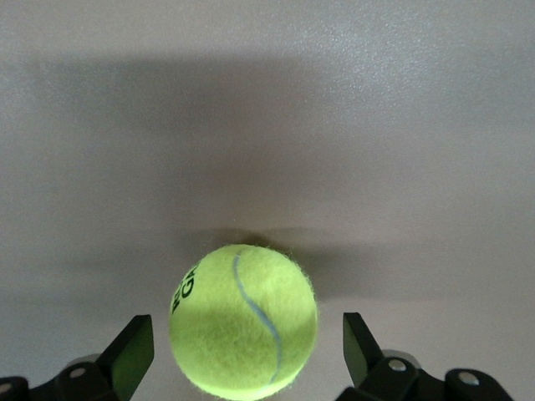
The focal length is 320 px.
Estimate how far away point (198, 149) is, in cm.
15.1
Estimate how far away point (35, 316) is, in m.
0.187
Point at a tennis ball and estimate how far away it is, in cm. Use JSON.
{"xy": [244, 311], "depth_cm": 12.4}
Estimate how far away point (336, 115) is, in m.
0.144
